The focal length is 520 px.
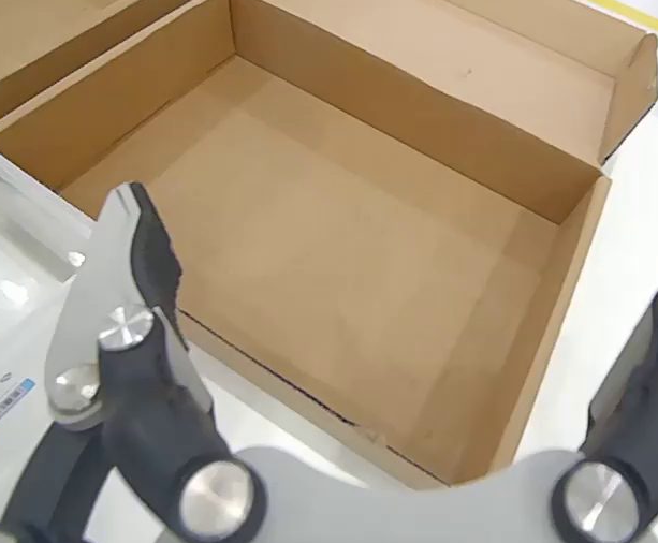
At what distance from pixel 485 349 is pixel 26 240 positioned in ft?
0.944

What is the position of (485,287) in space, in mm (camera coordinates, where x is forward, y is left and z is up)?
(348, -103, -12)

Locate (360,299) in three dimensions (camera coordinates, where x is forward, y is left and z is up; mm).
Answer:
(342, -18, -18)

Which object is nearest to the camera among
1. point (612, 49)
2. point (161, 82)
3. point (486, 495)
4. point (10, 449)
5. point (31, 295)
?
point (486, 495)

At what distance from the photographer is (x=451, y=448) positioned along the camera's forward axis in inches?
11.88

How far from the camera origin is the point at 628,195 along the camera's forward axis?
0.398 metres

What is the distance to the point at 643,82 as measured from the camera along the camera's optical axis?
34.2cm

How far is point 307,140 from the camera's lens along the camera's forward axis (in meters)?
0.400

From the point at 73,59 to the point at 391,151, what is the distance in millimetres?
230

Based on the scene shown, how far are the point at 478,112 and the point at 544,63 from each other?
150mm

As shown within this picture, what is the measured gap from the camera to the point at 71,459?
9.4 centimetres

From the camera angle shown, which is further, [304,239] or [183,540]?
[304,239]

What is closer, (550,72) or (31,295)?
(31,295)

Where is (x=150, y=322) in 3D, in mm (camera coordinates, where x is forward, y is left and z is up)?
(95, 29, -8)

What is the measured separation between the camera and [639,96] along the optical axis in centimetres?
33.0

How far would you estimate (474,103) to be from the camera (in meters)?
0.341

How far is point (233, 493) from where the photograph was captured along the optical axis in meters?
0.066

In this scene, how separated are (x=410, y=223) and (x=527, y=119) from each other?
114mm

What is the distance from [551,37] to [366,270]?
1.062ft

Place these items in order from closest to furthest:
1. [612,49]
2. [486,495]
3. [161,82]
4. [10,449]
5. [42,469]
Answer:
[486,495] → [42,469] → [10,449] → [161,82] → [612,49]

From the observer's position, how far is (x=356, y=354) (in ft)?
1.069

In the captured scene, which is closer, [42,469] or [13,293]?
[42,469]

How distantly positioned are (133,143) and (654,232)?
410mm
